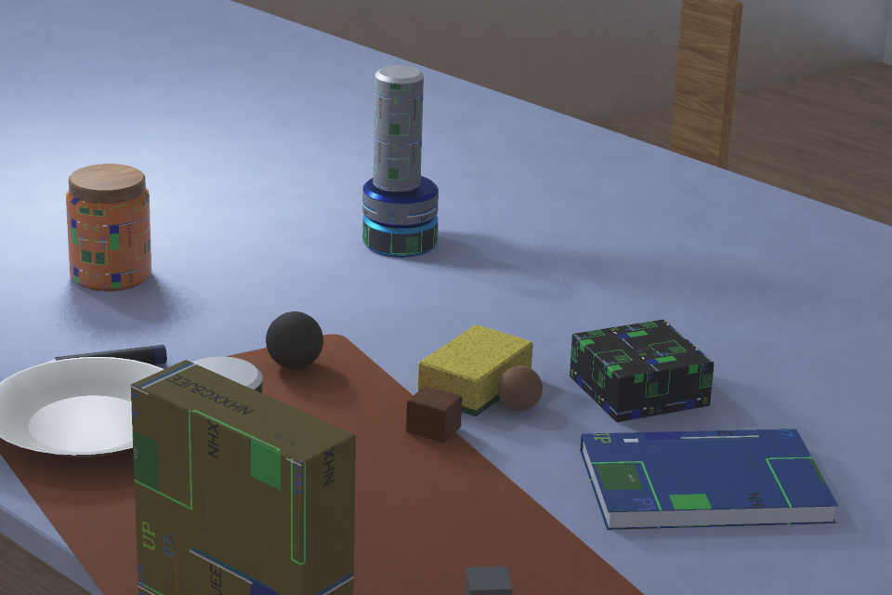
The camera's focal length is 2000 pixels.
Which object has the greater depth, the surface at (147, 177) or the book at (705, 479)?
surface at (147, 177)
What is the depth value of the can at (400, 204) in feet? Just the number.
7.2
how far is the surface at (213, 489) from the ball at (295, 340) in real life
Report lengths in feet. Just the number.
1.5
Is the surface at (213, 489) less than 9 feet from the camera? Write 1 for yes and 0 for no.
1
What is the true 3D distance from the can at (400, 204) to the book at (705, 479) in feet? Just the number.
1.9
